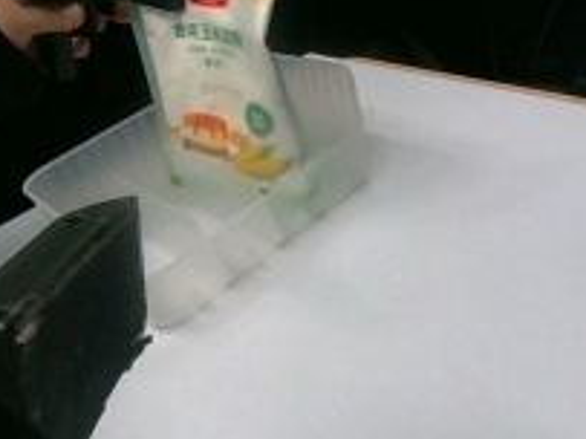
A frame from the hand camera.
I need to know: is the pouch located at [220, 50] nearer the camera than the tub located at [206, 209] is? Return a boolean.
true
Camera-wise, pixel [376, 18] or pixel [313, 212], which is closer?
pixel [313, 212]
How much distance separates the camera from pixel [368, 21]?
approx. 164.5 centimetres
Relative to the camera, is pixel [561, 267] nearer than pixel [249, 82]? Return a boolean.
true
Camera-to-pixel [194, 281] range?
approx. 41.7 centimetres
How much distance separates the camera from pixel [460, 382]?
approx. 33.2 centimetres
